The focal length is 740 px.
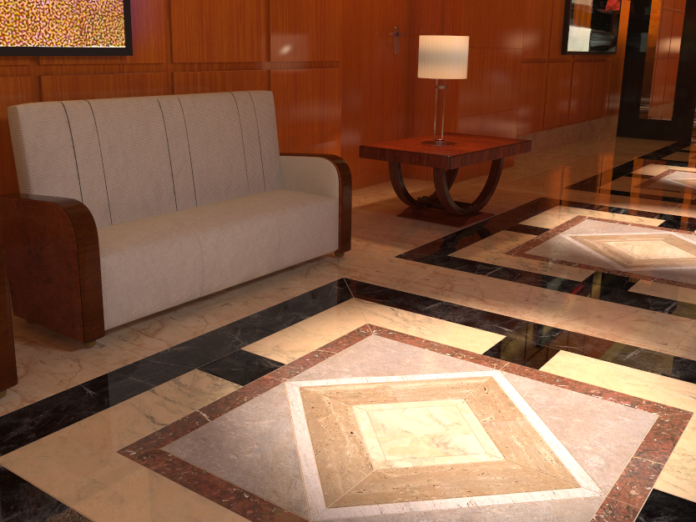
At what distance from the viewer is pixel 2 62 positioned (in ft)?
10.5

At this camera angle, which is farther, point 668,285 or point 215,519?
point 668,285

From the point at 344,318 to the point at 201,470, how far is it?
4.27ft

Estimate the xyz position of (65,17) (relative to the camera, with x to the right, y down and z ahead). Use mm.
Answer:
(-1304, -1122, 3358)

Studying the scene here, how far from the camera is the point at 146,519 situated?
6.36 ft

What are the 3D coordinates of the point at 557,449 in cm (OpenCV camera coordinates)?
(65, 58, 231)

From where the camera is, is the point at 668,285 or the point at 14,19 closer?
the point at 14,19

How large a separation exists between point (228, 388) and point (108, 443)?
19.2 inches

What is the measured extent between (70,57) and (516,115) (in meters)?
5.10

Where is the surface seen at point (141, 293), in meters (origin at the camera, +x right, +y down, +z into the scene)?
(-0.86, 0.14, 3.09)

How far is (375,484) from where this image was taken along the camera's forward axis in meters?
2.11

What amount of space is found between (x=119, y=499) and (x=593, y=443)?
1426 millimetres

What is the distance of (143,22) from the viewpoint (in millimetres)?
3775

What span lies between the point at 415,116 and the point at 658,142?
479 cm

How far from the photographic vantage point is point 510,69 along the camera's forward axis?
7.20 meters

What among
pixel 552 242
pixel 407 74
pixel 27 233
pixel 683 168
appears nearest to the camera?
pixel 27 233

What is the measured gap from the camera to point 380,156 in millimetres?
4925

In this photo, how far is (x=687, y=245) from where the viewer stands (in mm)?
4703

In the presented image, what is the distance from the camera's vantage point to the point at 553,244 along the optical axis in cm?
466

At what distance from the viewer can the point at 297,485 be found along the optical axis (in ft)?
6.88

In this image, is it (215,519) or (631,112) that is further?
(631,112)

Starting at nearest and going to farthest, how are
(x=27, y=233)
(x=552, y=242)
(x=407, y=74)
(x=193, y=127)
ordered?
1. (x=27, y=233)
2. (x=193, y=127)
3. (x=552, y=242)
4. (x=407, y=74)

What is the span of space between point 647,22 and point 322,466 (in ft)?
31.2
